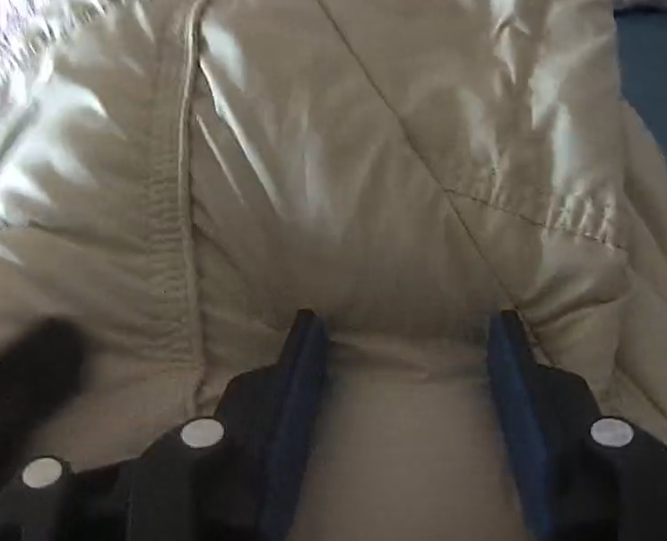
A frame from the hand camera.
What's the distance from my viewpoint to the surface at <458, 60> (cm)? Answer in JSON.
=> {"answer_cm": 12.5}
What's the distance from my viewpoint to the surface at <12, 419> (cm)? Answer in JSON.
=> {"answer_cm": 8.6}
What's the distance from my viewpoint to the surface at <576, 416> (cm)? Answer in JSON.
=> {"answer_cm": 8.1}
